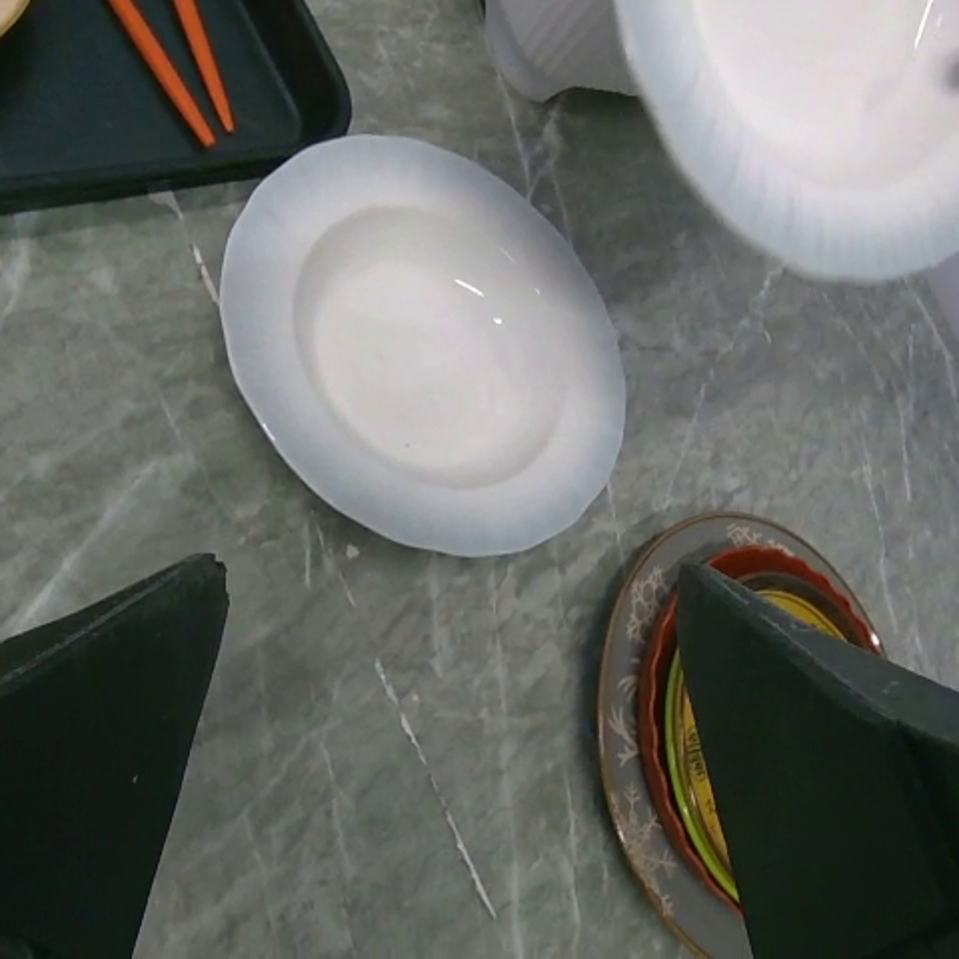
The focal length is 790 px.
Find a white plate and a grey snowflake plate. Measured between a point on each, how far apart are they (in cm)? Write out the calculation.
White plate: pixel (424, 338), depth ≈ 34.4 cm
Grey snowflake plate: pixel (712, 930), depth ≈ 31.3 cm
Difference in the image plane ≈ 27.1 cm
Depth difference = 34.4 − 31.3 = 3.1 cm
Total distance = √(difference in the image plane² + depth difference²) = √(27.1² + 3.1²) = 27.3 cm
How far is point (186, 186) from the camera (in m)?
0.313
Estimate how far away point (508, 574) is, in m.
0.341
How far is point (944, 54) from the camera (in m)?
0.281
